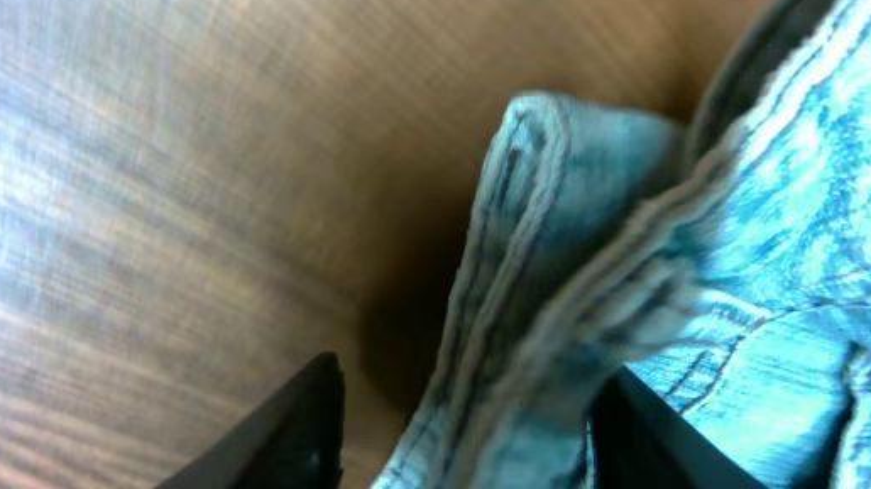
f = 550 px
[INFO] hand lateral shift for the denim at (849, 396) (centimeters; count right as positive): +8.9
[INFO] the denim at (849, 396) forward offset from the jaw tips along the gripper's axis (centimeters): 2.2
